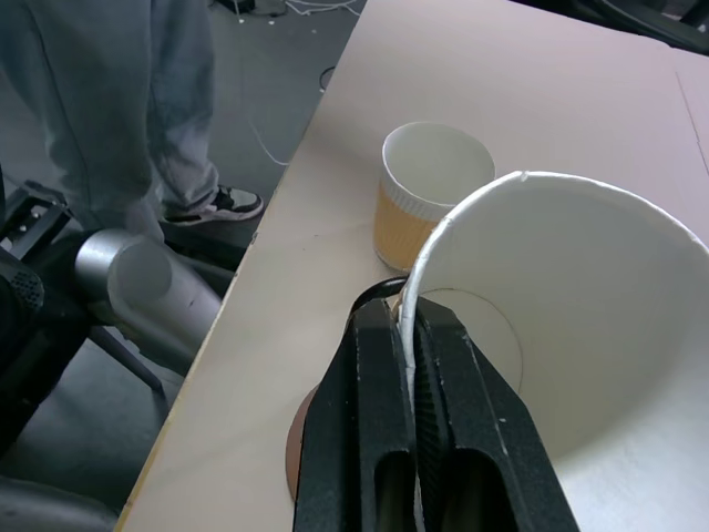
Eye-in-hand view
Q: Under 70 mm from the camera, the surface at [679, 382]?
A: no
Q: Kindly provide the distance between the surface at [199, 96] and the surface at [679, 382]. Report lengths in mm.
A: It comes to 976 mm.
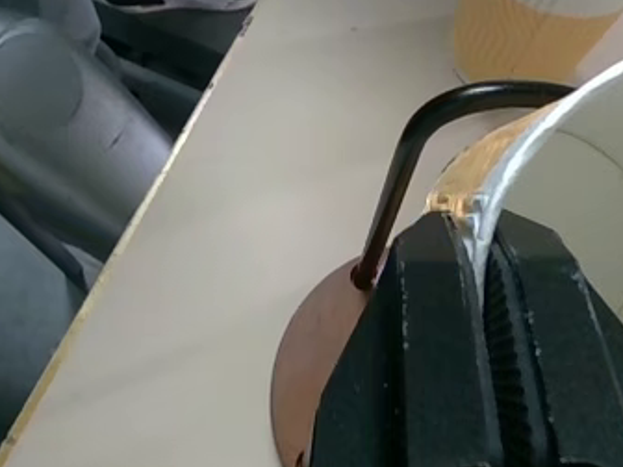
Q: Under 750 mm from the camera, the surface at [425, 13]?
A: yes
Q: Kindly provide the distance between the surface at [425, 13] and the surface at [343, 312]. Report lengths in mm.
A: It comes to 146 mm.
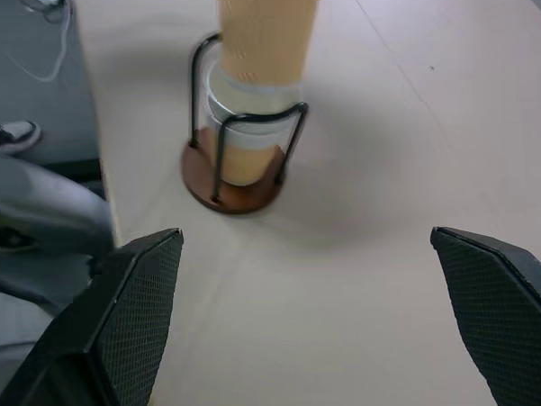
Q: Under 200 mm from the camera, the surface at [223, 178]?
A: no
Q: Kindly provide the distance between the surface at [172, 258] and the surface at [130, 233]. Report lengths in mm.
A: It comes to 234 mm.
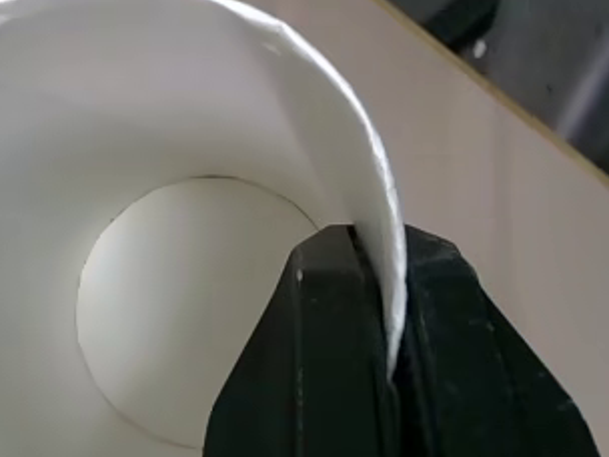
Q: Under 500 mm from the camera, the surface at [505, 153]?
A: yes
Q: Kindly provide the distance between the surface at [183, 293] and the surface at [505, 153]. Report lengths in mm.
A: It comes to 181 mm.
